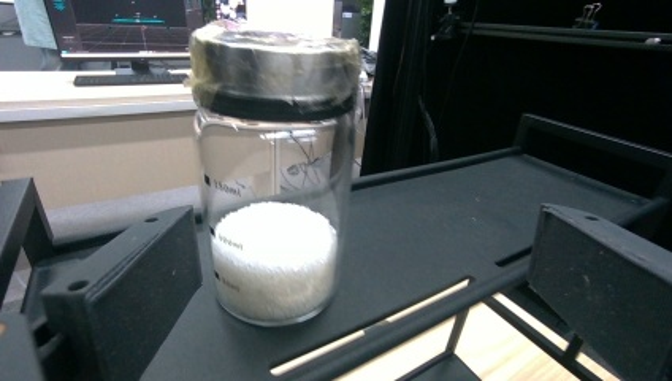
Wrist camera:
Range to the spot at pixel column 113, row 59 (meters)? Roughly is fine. 1.58 meters.
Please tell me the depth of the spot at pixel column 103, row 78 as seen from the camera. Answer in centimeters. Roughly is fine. 150 centimeters.
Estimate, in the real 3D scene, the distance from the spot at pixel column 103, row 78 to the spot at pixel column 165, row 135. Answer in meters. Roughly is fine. 0.43 meters.
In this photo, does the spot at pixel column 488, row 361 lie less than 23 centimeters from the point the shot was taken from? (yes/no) No.
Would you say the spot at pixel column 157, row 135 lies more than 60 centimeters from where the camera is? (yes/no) Yes.
